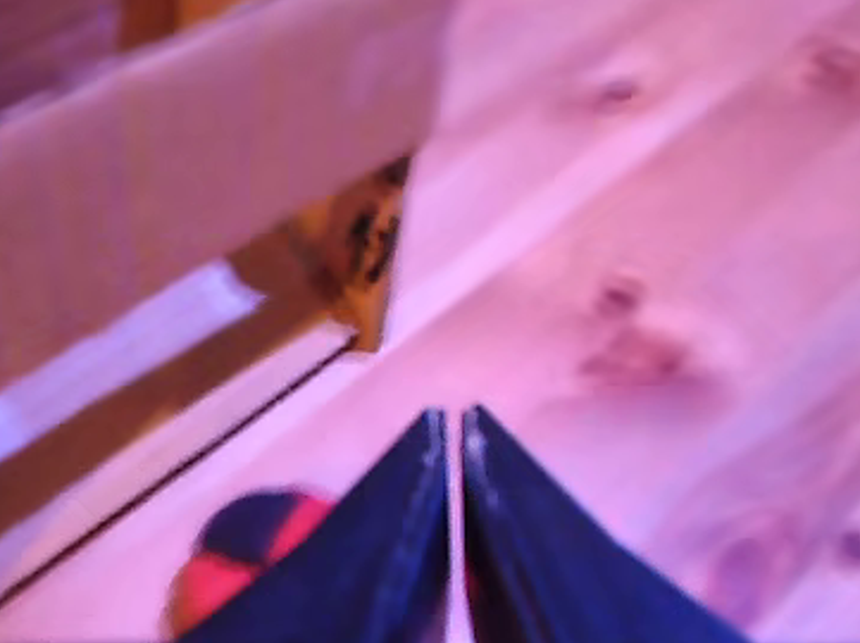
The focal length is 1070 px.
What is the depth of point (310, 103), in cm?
24.3
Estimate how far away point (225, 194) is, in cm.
24.5
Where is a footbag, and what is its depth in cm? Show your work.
Location: (241, 556)
Edge pixels: (167, 601), (305, 491)
Size in the image = √((305 - 167)² + (601 - 491)²) = 176 px
Physical size ≈ 4.6 cm
Distance = focal length × physical size / size in the image = 1070 × 4.6 / 176 = 28.0 cm
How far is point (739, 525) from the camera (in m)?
0.34
